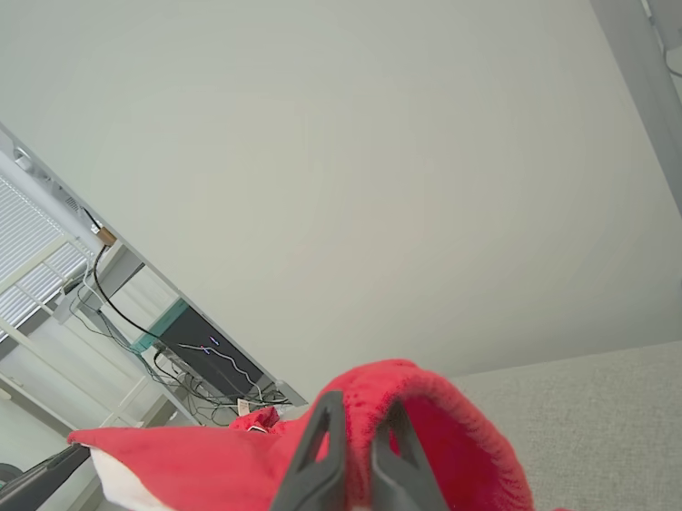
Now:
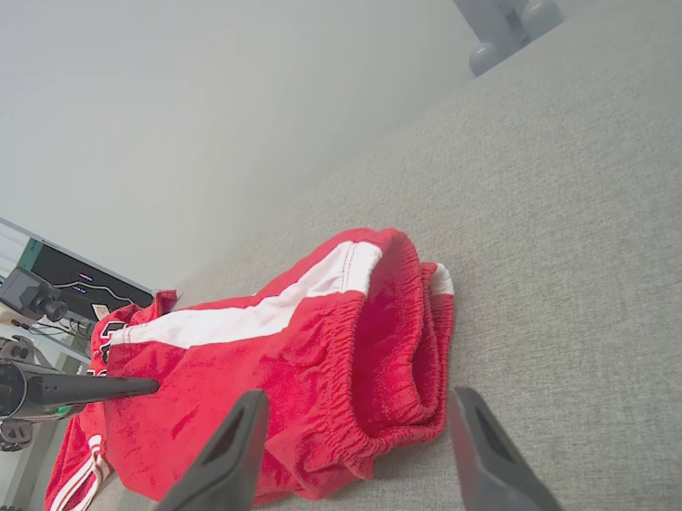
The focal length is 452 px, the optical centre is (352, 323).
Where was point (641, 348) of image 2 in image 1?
out of view
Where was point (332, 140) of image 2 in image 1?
[506, 308]
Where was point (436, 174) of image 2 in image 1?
out of view
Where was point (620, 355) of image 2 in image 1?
out of view
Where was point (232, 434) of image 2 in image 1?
on the gripper
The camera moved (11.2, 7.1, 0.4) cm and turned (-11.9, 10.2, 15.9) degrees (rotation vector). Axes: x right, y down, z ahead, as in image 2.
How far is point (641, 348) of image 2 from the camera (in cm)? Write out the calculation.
Match in image 1: out of view, so can't triangulate
Estimated depth ~ 16.7 cm
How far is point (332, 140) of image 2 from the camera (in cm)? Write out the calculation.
Match in image 1: (506, 308)
Lens distortion: small
Without the rotation = (506, 308) rotated by (11.9, -10.2, -15.9) degrees = (402, 185)
Parallax in x = 402 - 332 = 70 px
Pixels from centre = 402 - 352 = 50 px
Depth = (focal length * move right - pixels from centre * move ahead) / parallax = (452 * 11.2 - 50 * 0.4) / 70 = (5062.4 - 20) / 70 = 5042.4 / 70 = 72.0 cm
